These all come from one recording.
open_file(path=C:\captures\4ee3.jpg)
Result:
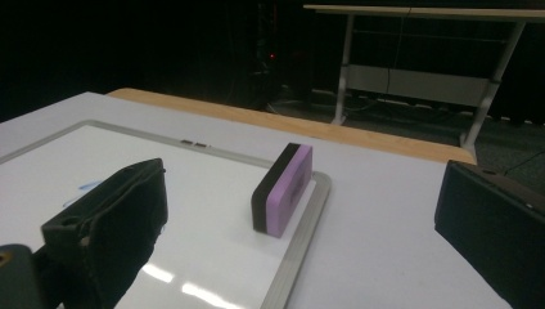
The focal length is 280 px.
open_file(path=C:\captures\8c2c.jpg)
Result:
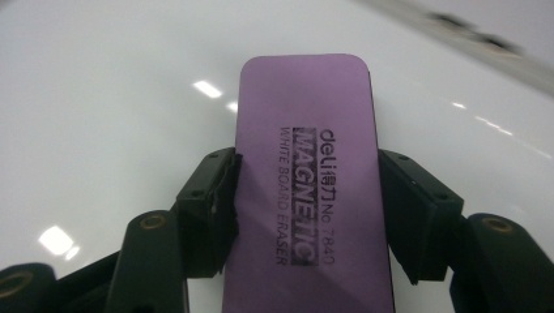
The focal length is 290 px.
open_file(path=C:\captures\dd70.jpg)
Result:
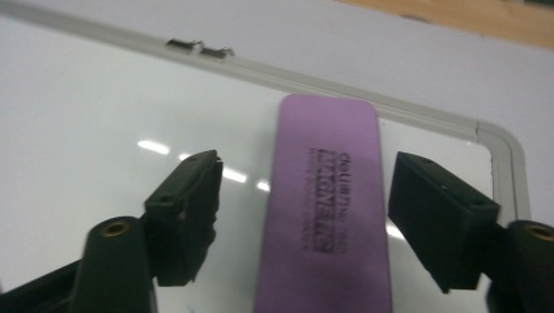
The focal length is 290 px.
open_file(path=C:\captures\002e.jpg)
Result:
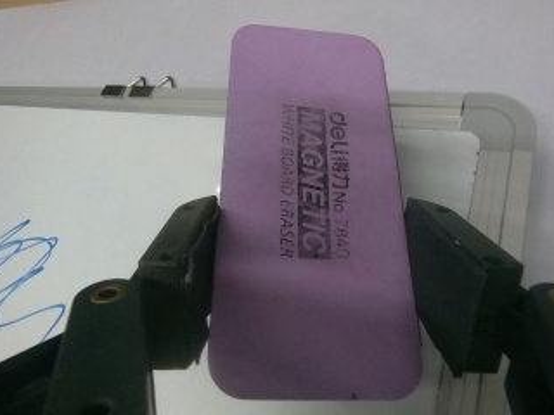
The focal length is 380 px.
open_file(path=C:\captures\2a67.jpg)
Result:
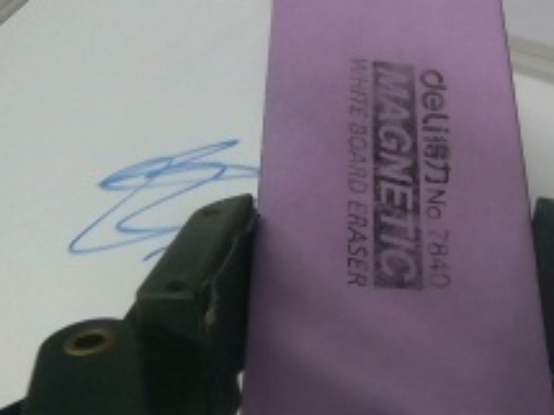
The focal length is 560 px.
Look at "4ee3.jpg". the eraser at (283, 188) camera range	26.2 centimeters.
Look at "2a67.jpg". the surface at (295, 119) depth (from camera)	10.0 centimeters.
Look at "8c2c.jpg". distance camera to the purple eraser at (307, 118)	9.0 centimeters.
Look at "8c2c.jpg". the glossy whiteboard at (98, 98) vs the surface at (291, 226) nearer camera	The surface at (291, 226).
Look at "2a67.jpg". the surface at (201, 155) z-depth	24.3 centimeters.
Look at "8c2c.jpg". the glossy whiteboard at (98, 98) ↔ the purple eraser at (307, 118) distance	10.9 centimeters.
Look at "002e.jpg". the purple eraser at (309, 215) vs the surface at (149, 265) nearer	The surface at (149, 265).
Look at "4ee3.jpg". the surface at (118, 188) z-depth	6.8 centimeters.
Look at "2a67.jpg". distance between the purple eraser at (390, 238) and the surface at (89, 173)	19.6 centimeters.
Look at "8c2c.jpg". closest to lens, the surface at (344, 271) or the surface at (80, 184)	The surface at (344, 271).
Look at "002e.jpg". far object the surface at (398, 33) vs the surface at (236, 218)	The surface at (398, 33).
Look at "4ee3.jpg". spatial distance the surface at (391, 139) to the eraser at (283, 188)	31.4 centimeters.
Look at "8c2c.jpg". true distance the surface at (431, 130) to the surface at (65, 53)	19.0 centimeters.
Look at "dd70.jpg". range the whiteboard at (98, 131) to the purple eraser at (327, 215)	14.1 centimeters.
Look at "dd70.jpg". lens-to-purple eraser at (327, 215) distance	12.1 centimeters.
